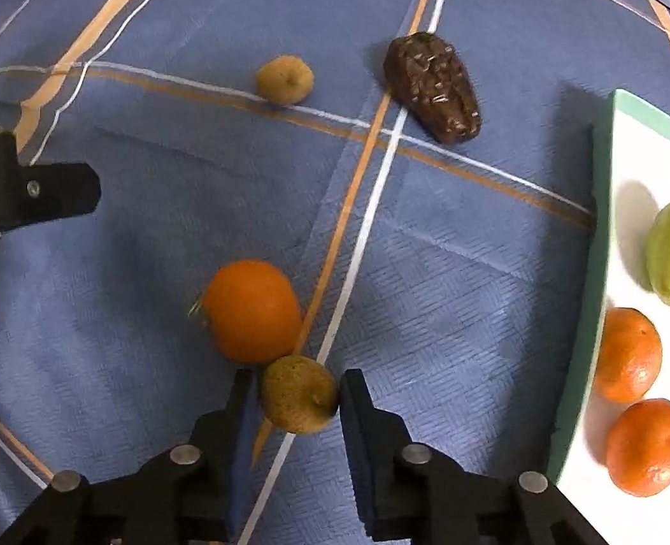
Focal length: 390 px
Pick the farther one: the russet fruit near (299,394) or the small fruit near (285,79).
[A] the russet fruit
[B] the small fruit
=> B
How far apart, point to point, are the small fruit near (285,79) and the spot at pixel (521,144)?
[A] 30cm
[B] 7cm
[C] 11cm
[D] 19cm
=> C
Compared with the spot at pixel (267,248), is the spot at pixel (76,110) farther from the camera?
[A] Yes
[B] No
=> A
